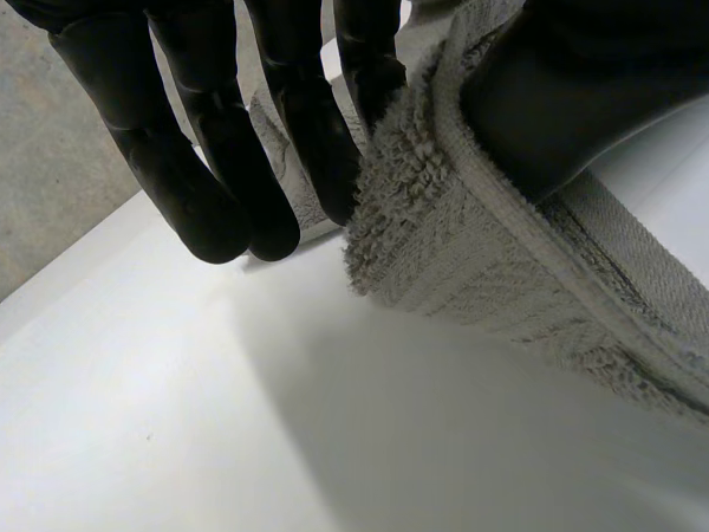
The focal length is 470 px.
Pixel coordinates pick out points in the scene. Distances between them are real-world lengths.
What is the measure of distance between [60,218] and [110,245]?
0.135 m

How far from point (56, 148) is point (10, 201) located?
84 mm

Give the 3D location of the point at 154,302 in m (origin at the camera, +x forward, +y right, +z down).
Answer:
(0.339, -0.148, 0.027)

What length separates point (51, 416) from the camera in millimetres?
300

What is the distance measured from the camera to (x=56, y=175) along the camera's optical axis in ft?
1.809

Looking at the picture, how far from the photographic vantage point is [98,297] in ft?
1.332

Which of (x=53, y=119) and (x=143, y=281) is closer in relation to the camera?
(x=143, y=281)

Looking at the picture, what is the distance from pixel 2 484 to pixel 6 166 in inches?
15.75

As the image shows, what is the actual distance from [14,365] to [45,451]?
166 mm

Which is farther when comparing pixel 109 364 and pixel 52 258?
pixel 52 258

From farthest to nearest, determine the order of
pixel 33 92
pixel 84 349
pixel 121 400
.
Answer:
pixel 33 92, pixel 84 349, pixel 121 400

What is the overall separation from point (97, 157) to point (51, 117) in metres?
0.063

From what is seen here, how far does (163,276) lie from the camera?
0.364 meters

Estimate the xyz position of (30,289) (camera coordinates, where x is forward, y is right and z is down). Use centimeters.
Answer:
(54.2, -38.7, 2.7)

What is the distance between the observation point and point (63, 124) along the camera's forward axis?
1.758 ft

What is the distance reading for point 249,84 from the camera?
2.017ft

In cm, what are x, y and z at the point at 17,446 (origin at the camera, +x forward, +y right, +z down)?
(29.9, -22.2, 11.9)

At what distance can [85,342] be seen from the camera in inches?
13.99

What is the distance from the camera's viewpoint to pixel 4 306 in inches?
21.55

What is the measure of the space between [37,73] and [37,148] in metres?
0.083

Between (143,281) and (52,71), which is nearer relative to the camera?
(143,281)

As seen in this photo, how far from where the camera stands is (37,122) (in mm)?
524

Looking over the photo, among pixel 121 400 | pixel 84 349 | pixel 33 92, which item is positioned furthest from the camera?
pixel 33 92
